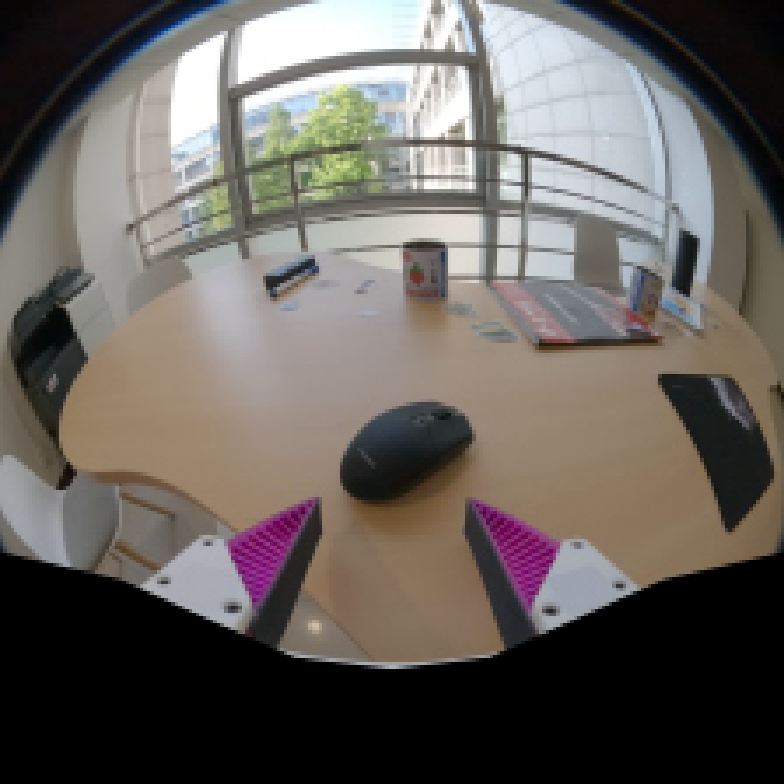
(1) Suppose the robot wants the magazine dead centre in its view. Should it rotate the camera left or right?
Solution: right
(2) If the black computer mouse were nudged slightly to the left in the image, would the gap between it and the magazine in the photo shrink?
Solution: no
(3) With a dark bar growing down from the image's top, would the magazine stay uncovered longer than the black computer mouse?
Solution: no
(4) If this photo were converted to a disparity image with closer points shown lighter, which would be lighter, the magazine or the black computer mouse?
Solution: the black computer mouse
